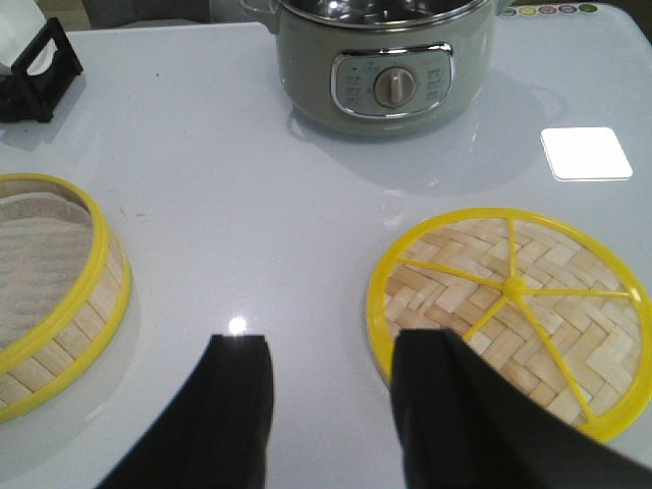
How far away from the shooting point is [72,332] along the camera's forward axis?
0.38 meters

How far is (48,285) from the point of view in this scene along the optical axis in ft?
1.41

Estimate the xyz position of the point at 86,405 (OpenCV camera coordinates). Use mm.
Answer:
(-184, 135, 393)

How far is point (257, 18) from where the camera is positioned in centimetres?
54.3

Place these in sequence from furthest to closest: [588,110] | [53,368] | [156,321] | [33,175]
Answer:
[588,110] → [33,175] → [156,321] → [53,368]

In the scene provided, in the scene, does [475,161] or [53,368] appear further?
[475,161]

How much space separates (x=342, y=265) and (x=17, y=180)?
1.028 feet

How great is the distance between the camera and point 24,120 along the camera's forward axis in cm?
64.2

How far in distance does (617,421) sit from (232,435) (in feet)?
1.16

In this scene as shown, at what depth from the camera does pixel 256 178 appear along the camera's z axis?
21.52 inches

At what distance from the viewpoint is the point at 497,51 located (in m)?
0.67

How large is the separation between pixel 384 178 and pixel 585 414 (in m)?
0.28

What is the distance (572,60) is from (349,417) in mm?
538

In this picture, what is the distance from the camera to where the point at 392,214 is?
499 mm

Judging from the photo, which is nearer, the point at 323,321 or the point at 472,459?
the point at 472,459

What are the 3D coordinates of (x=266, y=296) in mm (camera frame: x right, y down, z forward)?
(-50, 57, 446)

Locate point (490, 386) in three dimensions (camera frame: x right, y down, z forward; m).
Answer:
(0.027, 0.025, 0.083)

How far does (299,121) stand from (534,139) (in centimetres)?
26.8

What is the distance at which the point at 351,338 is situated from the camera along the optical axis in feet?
1.36

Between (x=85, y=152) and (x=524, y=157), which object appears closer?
(x=524, y=157)

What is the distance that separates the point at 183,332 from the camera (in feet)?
1.41

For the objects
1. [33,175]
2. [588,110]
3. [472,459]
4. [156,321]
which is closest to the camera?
[472,459]
